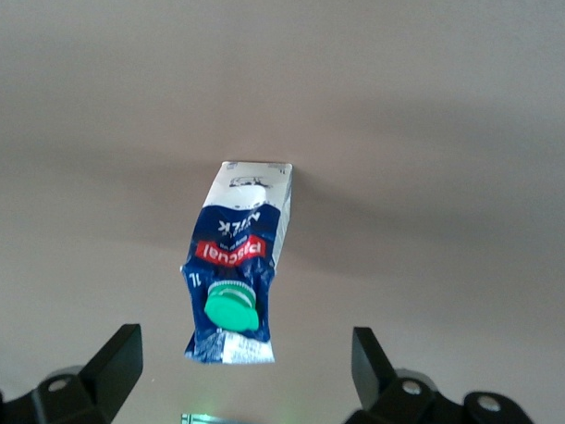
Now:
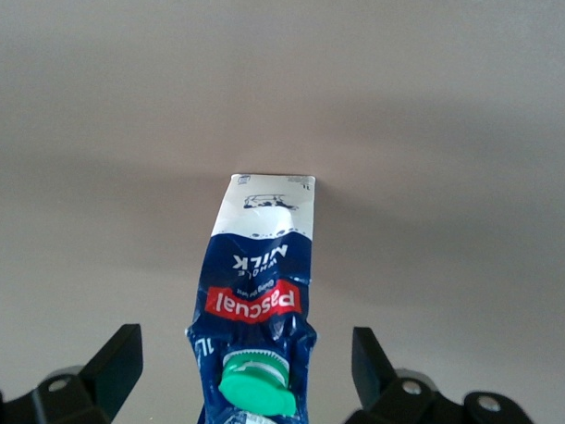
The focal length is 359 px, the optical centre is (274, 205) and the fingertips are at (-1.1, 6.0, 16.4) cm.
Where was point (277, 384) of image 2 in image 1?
[245, 304]
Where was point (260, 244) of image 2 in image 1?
[240, 213]
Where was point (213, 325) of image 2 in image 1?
[200, 265]
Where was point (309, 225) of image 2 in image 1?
[280, 200]
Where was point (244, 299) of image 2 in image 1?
[225, 251]
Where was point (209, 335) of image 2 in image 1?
[197, 271]
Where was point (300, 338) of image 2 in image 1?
[263, 273]
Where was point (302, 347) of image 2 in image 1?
[264, 280]
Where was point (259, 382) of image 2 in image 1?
[232, 303]
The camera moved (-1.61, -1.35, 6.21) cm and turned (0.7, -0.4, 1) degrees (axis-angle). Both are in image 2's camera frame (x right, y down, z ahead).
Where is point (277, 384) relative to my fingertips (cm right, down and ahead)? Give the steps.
In image 1: (245, 304)
Lens distortion: small
With the camera's turn undone = (245, 304) rotated by (-0.7, 0.4, -1) degrees = (249, 309)
Parallax in y = 309 − 384 = -75 px
Pixels from centre = 309 − 205 = 104 px
Depth = (focal length × move down − pixels from centre × move ahead) / parallax = (359 × (-1.35) − 104 × 6.21) / (-75) = (-484.65 − 645.84) / (-75) = -1130.49 / (-75) = 15.1 cm
Right of the camera = (x − centre x) × depth / focal length = (277 − 274) × 15.1 / 359 = 0.1 cm
Down from the camera = (y − centre y) × depth / focal length = (384 − 205) × 15.1 / 359 = 7.5 cm
Offset = (right, down, depth) − fingertips = (0.1, 7.5, 15.1) − (-1.1, 6.0, 16.4) = (1.2, 1.5, -1.3) cm
Would closing now pinch that exact spot? maybe
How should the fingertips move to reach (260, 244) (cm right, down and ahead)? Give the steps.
In image 1: (240, 213)
Lens distortion: small
With the camera's turn undone = (240, 213) rotated by (-0.7, 0.4, -1) degrees = (243, 218)
Parallax in y = 218 − 244 = -26 px
Pixels from centre = 218 − 205 = 13 px
Depth = (focal length × move down − pixels from centre × move ahead) / parallax = (359 × (-1.35) − 13 × 6.21) / (-26) = (-484.65 − 80.73) / (-26) = -565.38 / (-26) = 21.7 cm
Right of the camera = (x − centre x) × depth / focal length = (260 − 274) × 21.7 / 359 = -0.8 cm
Down from the camera = (y − centre y) × depth / focal length = (244 − 205) × 21.7 / 359 = 2.4 cm
Offset = (right, down, depth) − fingertips = (-0.8, 2.4, 21.7) − (-1.1, 6.0, 16.4) = (0.3, -3.6, 5.3) cm
Would closing now pinch that exact spot? no
